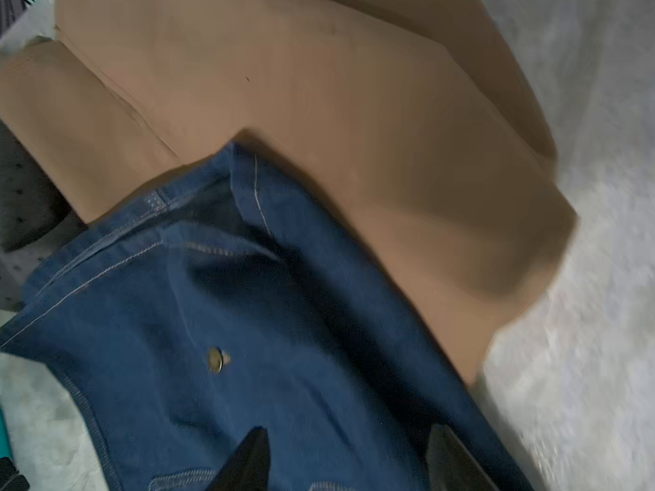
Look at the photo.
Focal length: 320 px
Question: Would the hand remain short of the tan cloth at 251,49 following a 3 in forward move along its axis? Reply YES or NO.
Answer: YES

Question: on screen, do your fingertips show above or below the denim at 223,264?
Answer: below

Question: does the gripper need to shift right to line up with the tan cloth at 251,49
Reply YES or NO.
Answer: NO

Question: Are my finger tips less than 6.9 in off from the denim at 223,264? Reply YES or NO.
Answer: YES

